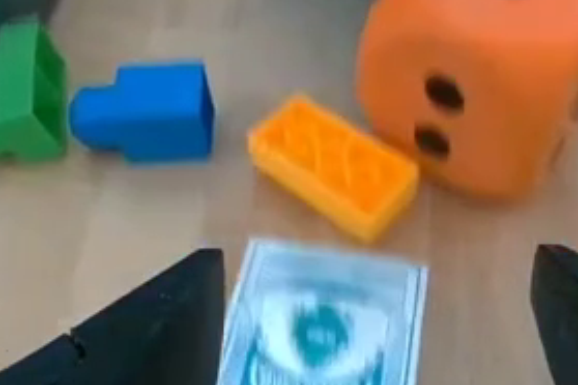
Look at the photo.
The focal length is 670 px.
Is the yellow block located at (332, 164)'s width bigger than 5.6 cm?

no

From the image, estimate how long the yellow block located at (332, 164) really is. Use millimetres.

67 mm

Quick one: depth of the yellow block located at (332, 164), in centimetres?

26.5 cm

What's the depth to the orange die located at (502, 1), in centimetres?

23.1 cm

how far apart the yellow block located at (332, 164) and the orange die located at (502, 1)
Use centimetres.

8.8 cm

